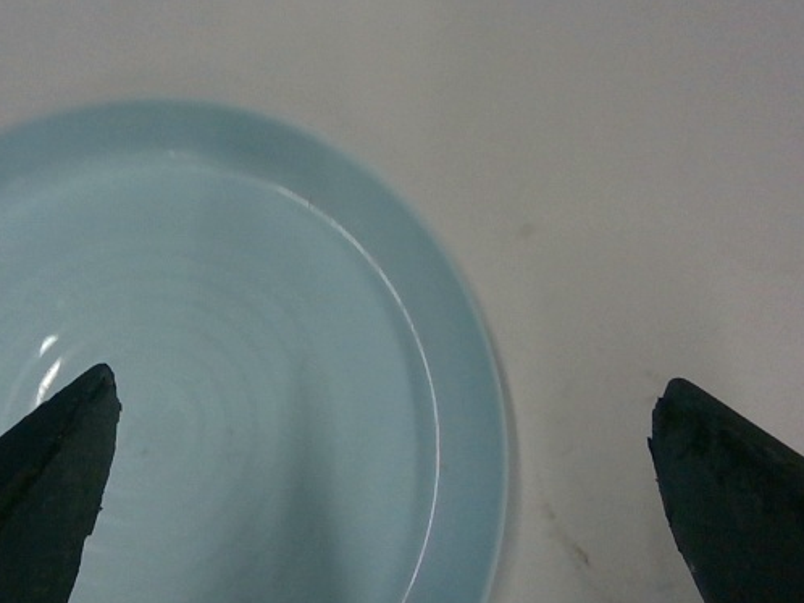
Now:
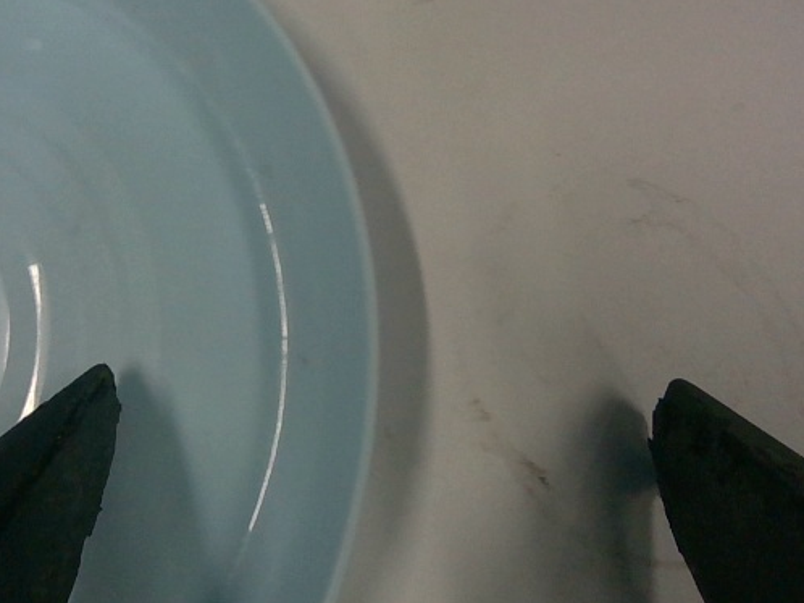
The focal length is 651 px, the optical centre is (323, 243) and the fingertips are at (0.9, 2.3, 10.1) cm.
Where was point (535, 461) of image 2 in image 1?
[581, 547]
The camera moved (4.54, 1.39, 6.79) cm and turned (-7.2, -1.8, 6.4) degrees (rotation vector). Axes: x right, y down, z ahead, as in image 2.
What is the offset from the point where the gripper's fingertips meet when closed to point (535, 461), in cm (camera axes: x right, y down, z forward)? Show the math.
Match in image 1: (581, 547)
Lens distortion: small
With the camera's turn undone = (581, 547) rotated by (7.2, 1.8, -6.4) degrees = (619, 426)
Shift in x = 619 - 535 = 84 px
Pixels from centre = 619 - 323 = 296 px
Depth = (focal length * move right - pixels from centre * move ahead) / shift = (651 * 4.54 - 296 * 6.79) / 84 = (2955.54 - 2009.84) / 84 = 945.7 / 84 = 11.3 cm
Right of the camera = (x - centre x) * depth / focal length = (535 - 323) * 11.3 / 651 = 3.7 cm
Down from the camera = (y - centre y) * depth / focal length = (461 - 243) * 11.3 / 651 = 3.8 cm
From the fingertips = (right, down, depth) - fingertips = (3.7, 3.8, 11.3) - (0.9, 2.3, 10.1) = (2.8, 1.5, 1.2) cm
Would the fingertips close on that exact spot? no
